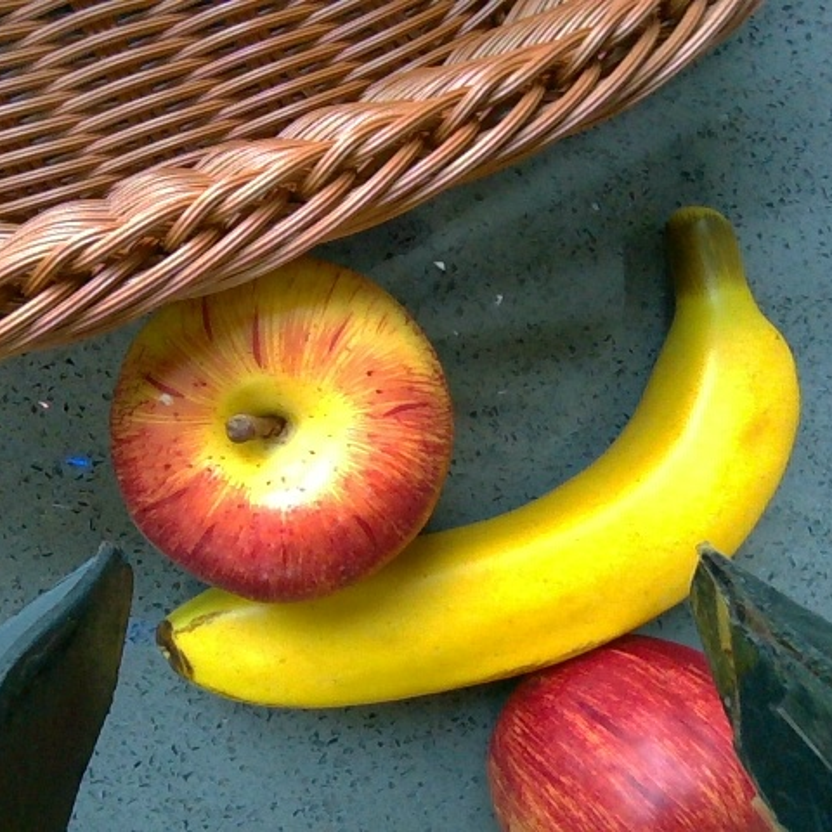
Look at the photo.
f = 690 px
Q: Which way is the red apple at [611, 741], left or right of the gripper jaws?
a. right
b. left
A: a. right
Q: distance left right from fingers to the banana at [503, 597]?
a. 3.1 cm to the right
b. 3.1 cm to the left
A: a. 3.1 cm to the right
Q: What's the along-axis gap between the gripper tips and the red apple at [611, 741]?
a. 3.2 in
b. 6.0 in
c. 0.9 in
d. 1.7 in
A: c. 0.9 in
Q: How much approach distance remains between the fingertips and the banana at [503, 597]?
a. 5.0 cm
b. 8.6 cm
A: a. 5.0 cm
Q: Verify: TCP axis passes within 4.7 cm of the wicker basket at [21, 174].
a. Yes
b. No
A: b. No
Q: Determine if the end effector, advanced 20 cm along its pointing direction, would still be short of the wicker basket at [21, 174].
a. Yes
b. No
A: b. No
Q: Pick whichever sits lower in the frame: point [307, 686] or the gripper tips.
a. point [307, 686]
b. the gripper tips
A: a. point [307, 686]
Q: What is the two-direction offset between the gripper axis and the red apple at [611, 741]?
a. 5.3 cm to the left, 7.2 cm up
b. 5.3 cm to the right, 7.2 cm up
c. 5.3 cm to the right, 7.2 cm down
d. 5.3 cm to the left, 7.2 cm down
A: c. 5.3 cm to the right, 7.2 cm down
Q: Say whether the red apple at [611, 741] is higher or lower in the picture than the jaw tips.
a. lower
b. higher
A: a. lower
